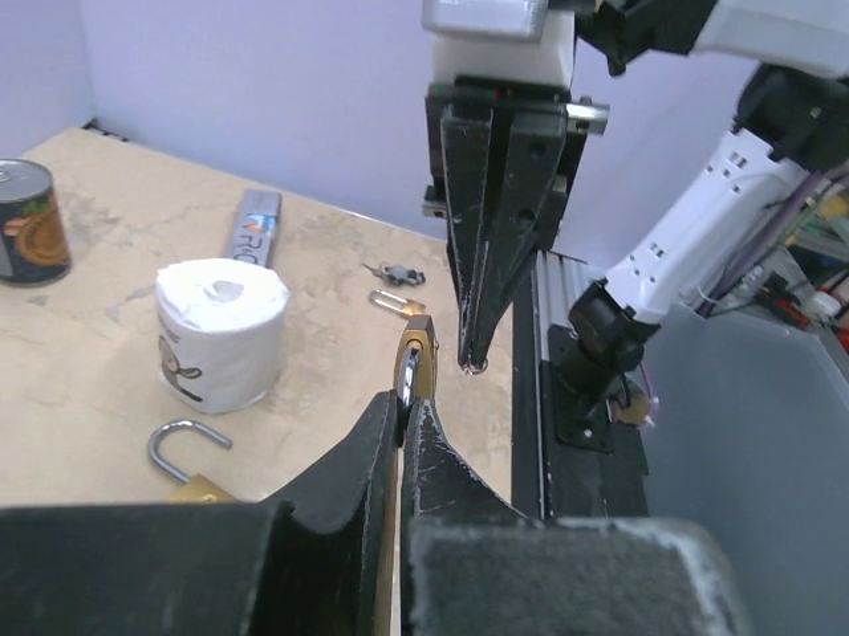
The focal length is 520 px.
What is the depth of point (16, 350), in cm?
48.2
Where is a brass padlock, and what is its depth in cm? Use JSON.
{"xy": [199, 490], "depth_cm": 42.4}
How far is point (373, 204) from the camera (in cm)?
85.1
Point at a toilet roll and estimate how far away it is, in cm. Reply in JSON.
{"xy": [222, 305], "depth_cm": 44.2}
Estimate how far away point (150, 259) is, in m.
0.614
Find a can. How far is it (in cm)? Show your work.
Position in the image: (33, 244)
Opposite edges: (35, 163), (35, 285)
Size in pixels = 285 - 163 = 122 px
Real size ≈ 12.3 cm
Depth = focal length × real size / size in pixels = 520 × 12.3 / 122 = 52.4 cm
